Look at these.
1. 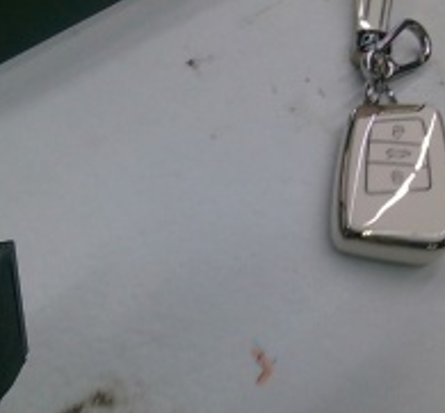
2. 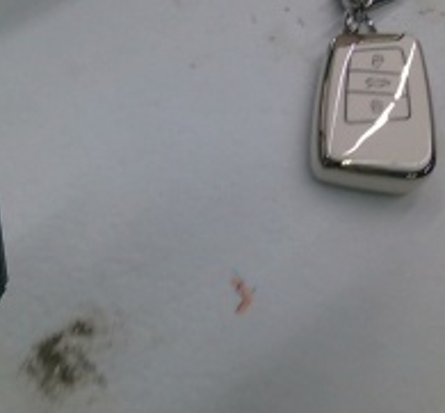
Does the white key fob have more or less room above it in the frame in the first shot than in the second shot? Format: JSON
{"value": "more"}

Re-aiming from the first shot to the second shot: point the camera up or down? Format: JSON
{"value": "down"}

